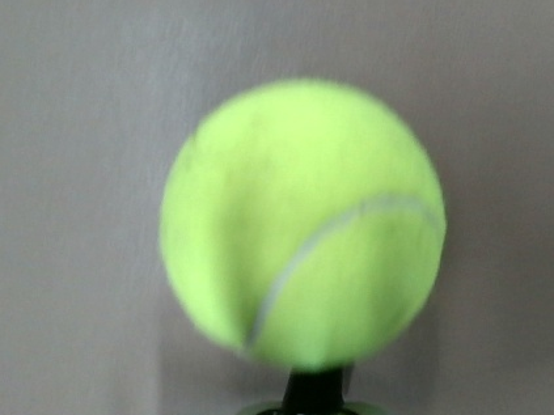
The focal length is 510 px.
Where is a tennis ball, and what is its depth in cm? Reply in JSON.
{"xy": [303, 210], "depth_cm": 11.2}
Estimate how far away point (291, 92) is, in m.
0.115
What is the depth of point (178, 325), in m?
0.124
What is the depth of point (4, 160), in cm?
11.7
